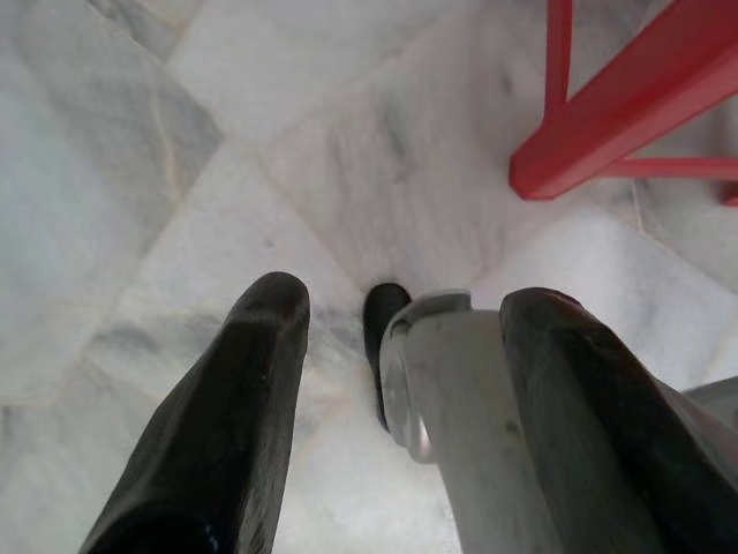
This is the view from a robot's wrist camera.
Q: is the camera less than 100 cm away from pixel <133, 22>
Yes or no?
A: yes
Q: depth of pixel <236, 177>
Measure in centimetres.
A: around 63.5 cm
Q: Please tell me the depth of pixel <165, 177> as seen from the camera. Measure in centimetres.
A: around 63.5 cm
